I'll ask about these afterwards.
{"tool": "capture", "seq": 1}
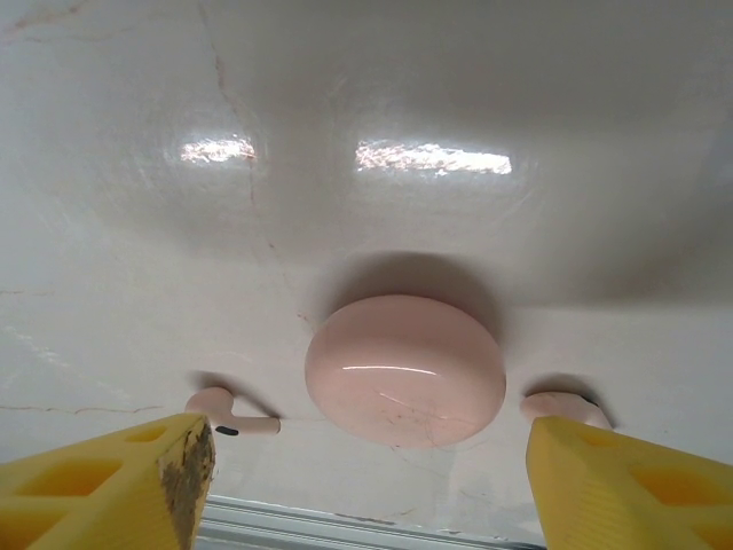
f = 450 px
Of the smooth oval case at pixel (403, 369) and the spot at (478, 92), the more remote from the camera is the smooth oval case at pixel (403, 369).
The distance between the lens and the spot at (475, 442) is 154 millimetres.
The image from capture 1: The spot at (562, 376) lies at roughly 122 millimetres from the camera.
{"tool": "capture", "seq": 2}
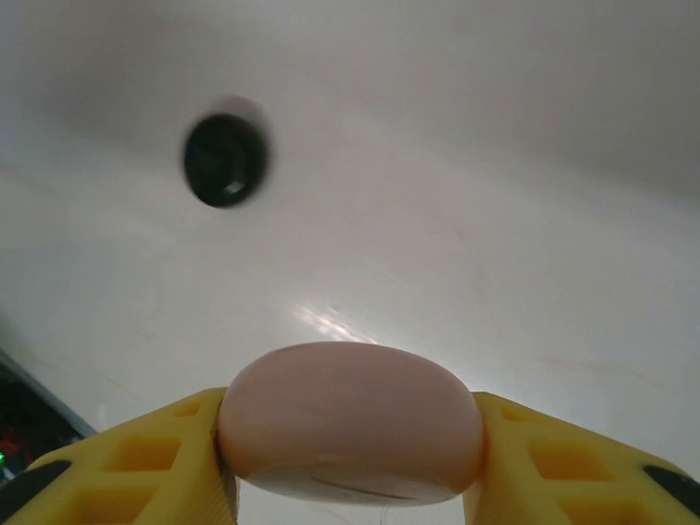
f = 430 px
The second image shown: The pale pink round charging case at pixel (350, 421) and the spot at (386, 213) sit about 147 millimetres from each other.
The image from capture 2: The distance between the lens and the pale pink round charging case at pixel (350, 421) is 64 millimetres.
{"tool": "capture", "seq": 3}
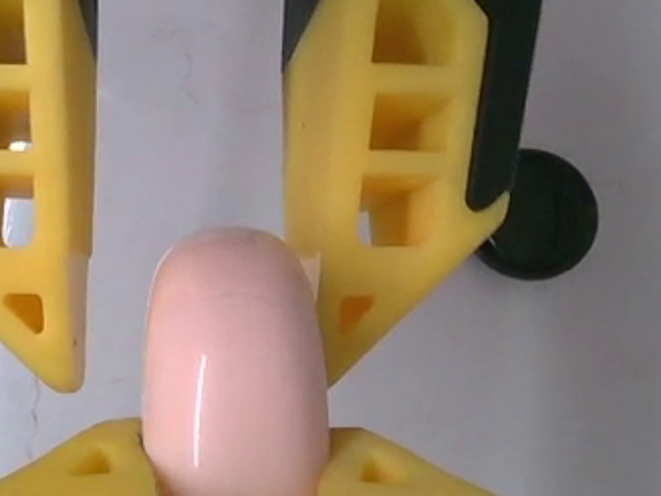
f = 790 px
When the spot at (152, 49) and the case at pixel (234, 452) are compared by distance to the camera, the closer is the case at pixel (234, 452).
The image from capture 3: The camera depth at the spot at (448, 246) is 108 millimetres.
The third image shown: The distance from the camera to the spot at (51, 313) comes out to 100 millimetres.
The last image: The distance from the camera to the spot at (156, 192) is 304 millimetres.
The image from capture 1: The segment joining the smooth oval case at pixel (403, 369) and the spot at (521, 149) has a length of 50 millimetres.
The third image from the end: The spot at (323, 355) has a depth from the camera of 106 millimetres.
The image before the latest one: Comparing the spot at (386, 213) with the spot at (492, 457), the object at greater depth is the spot at (386, 213).
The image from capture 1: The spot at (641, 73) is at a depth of 69 millimetres.
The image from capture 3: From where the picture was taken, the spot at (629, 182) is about 321 millimetres away.
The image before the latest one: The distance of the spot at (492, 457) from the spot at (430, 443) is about 14 millimetres.
